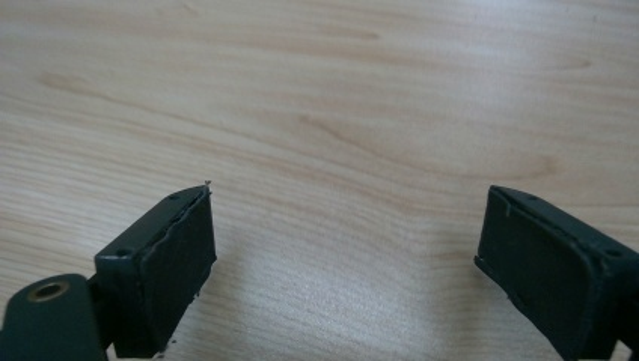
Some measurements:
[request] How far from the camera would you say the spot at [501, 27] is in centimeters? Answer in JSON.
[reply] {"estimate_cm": 16.2}
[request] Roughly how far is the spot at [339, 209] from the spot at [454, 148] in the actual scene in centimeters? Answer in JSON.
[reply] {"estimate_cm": 5.2}
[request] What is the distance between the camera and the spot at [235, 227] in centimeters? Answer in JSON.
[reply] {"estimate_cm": 10.9}
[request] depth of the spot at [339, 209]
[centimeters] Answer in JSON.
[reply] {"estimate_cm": 11.2}
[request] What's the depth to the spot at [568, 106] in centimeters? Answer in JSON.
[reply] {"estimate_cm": 13.7}
